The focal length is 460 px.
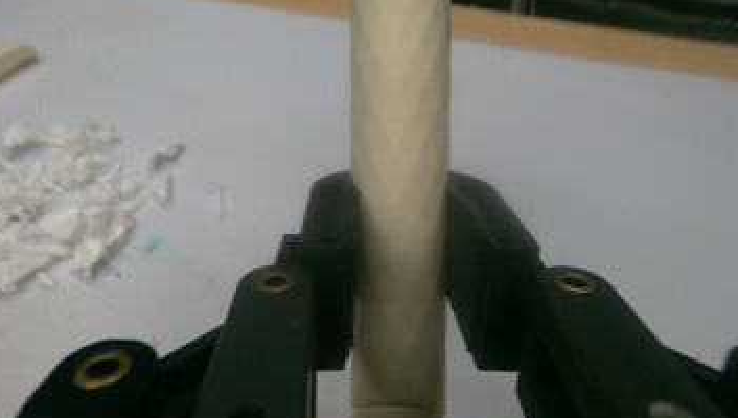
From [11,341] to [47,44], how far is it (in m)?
0.321

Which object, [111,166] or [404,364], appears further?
[111,166]

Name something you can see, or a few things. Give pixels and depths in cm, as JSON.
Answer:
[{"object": "brush handle", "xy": [400, 136], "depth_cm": 9.0}]

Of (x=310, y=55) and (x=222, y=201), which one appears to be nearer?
(x=222, y=201)

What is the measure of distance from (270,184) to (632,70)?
273 millimetres

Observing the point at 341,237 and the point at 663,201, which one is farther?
the point at 663,201

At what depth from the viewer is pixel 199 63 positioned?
1.219ft

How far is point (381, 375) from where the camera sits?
0.307 ft

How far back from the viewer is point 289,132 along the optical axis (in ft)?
1.003

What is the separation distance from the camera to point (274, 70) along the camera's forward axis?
359mm

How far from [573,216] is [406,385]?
187 mm

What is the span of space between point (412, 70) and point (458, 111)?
231mm

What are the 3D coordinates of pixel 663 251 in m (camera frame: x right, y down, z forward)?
(0.147, 0.021, 0.229)

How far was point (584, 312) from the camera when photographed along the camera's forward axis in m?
0.066

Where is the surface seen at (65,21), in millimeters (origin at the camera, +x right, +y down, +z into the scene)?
(-302, -187, 439)

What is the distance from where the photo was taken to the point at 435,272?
0.093m

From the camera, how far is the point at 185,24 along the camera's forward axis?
42.3cm

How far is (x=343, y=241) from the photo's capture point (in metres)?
0.077
